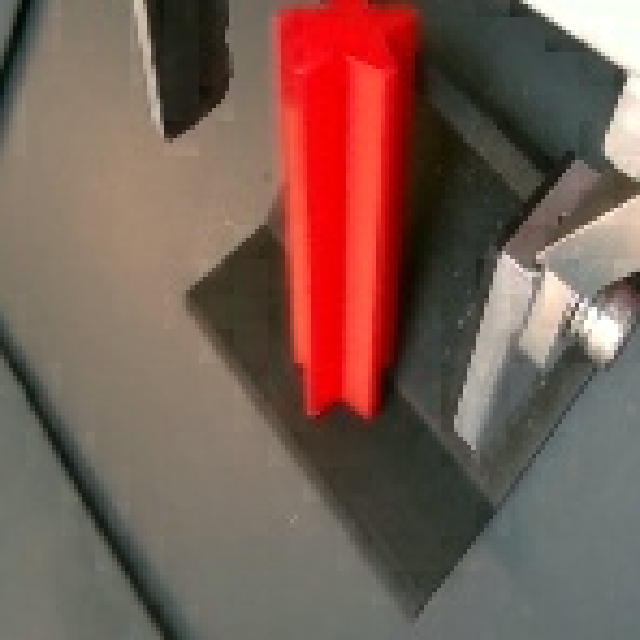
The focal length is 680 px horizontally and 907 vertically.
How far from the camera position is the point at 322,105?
0.544ft

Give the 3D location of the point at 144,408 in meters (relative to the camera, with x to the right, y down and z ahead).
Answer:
(-0.084, 0.032, 0.318)

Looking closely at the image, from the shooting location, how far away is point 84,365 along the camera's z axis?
13.30 inches

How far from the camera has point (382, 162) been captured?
0.557 feet

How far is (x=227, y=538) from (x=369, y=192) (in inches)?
6.44

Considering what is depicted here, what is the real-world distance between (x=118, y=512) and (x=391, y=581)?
170 mm

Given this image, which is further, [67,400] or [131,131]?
[67,400]

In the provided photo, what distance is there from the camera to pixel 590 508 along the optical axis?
218 millimetres

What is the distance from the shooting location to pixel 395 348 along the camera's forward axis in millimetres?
242

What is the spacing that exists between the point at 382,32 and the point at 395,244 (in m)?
0.045

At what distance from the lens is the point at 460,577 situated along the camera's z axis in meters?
0.242

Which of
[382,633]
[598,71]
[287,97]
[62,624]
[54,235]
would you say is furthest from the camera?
[54,235]

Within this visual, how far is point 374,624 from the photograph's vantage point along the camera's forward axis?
261mm

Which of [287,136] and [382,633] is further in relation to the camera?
[382,633]

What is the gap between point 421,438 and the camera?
235 millimetres

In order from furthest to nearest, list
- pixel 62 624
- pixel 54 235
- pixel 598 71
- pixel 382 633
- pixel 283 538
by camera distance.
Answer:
1. pixel 54 235
2. pixel 62 624
3. pixel 283 538
4. pixel 382 633
5. pixel 598 71

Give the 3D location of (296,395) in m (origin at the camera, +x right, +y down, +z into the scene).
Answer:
(-0.009, 0.020, 0.238)

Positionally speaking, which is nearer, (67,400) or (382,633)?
(382,633)

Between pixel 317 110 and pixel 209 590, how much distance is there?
0.196 m

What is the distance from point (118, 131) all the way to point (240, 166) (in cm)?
7.3

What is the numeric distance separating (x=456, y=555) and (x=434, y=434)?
0.033m

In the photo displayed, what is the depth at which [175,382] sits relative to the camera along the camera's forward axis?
307mm

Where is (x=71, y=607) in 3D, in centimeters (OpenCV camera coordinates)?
(-11.8, 10.3, 31.1)
